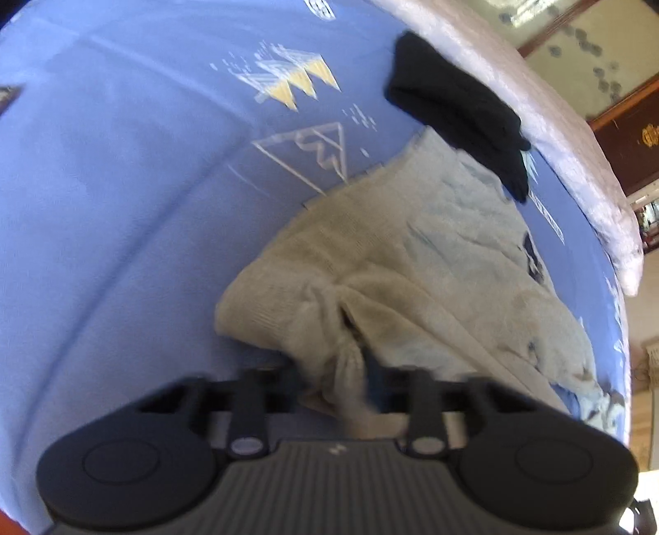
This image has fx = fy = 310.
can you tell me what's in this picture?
a black gripper is at a crumpled greyish-beige garment on a blue patterned bed sheet, with a folded black cloth item lying just beyond it.
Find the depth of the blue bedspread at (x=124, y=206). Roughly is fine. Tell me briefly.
It's 14cm away.
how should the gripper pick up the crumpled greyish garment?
pinch a raised fold of the fabric and lift it slowly so it doesn't drag the sheet along.
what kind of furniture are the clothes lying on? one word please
bed
